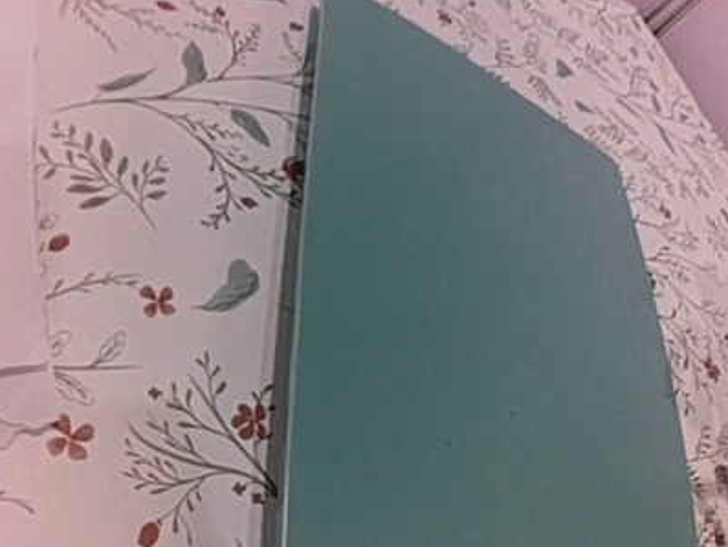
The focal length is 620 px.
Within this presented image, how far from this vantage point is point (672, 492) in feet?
0.93

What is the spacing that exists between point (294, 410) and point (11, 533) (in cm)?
9.6

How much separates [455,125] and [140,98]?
6.56 inches

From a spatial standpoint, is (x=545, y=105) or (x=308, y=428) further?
(x=545, y=105)

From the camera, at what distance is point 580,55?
0.49 metres

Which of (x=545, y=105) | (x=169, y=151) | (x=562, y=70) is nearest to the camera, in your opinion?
(x=169, y=151)

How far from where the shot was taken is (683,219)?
44.1 centimetres

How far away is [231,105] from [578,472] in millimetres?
218

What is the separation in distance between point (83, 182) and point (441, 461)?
0.531ft

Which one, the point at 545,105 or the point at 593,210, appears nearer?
the point at 593,210

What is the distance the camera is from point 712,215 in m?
0.48

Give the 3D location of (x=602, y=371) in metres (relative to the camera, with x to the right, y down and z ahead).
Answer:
(0.119, 0.048, 0.294)

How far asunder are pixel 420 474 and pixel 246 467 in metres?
0.06

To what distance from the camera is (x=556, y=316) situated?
29.4 centimetres

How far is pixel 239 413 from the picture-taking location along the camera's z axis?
193 mm

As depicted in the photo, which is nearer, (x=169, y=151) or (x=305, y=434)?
(x=305, y=434)

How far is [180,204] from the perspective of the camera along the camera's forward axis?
0.22 m

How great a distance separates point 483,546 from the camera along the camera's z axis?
209 millimetres

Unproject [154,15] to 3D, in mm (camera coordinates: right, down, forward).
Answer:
(-95, -118, 259)

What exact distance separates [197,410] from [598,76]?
44.4 cm

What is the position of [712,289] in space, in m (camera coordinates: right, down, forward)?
(0.258, 0.010, 0.414)

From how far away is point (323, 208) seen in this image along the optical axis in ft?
0.81

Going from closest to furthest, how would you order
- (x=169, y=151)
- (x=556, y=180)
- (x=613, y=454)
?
(x=169, y=151) → (x=613, y=454) → (x=556, y=180)
